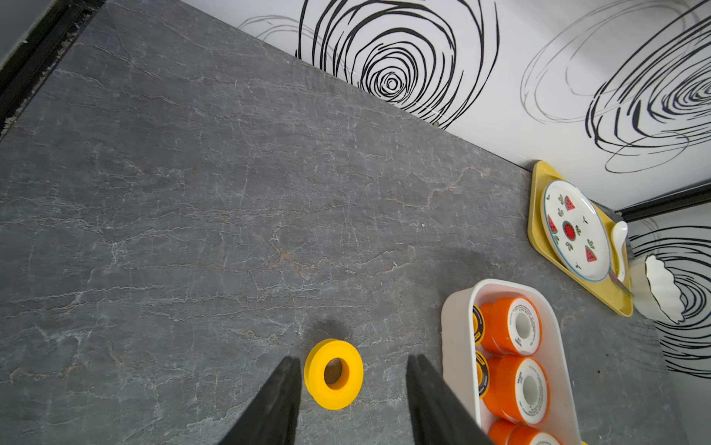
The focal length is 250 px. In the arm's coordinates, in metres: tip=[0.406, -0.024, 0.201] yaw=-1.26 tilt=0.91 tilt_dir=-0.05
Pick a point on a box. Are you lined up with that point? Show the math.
Box: at (459, 343)
Where the gripper would land if lowered straight down: (279, 340)
Gap right in the image ≈ 0.203 m
Gap up in the image ≈ -0.006 m
Image right, in the arm's axes = (cos(yaw), sin(yaw)) = (cos(-1.26), sin(-1.26)) = (0.306, -0.952)
Image up, in the arm's axes = (-sin(yaw), cos(yaw)) = (0.952, 0.306)
Move = gap right × image right + gap up × image up = 0.203 × (0.306, -0.952) + (-0.006) × (0.952, 0.306) = (0.056, -0.195) m
Goal = tip + move = (0.406, -0.024) + (0.056, -0.195) = (0.462, -0.219) m
Length of the move = √(0.056² + (-0.195)²) = 0.203 m
Lined up (within 0.02 m)? 0.203 ≥ 0.02, so no
